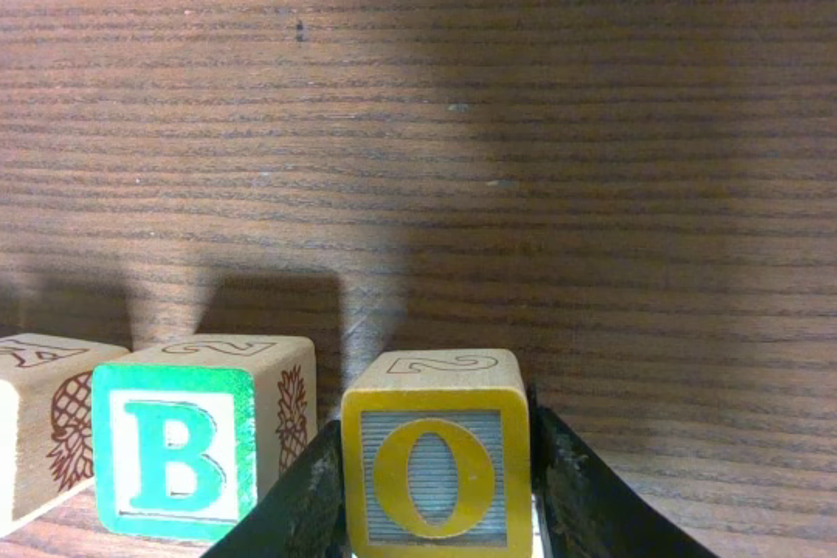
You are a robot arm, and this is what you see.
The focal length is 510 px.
1. Loading items starting from the right side of the image, is the yellow cube at (434,403) loaded after or before the green-edged block at (172,411)?
before
2. In the camera's image, would moving the green-edged block at (172,411) straight to the right head it toward the yellow cube at (434,403)?
yes
